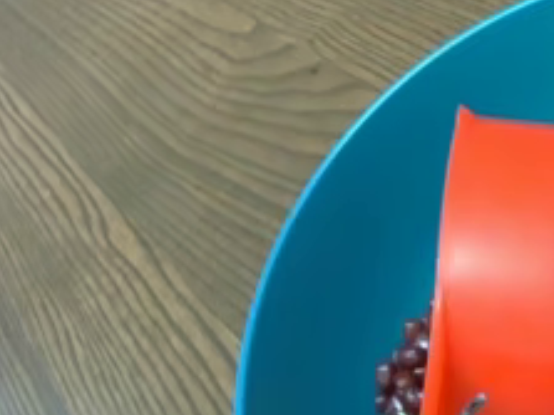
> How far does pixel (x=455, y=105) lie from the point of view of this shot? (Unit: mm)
203 millimeters
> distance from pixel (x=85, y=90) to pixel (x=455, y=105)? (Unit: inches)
14 inches
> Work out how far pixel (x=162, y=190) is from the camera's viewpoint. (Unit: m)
0.42 meters
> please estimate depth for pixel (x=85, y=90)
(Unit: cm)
52 centimeters
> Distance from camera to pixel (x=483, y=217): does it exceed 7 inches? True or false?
False
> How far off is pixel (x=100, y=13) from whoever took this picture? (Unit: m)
0.57 meters
